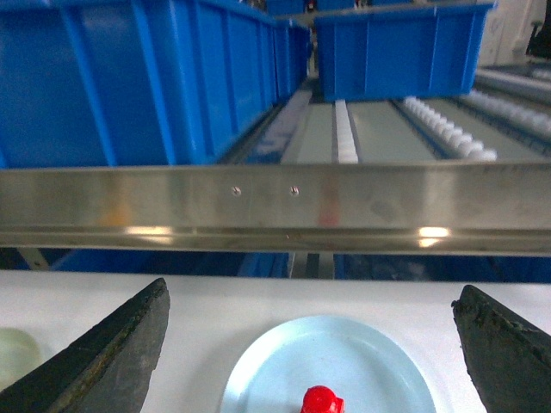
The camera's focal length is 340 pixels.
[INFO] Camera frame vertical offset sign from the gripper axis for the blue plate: down
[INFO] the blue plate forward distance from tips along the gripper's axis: 15.8cm
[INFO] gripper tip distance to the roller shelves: 25.2cm
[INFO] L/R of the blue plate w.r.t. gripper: right
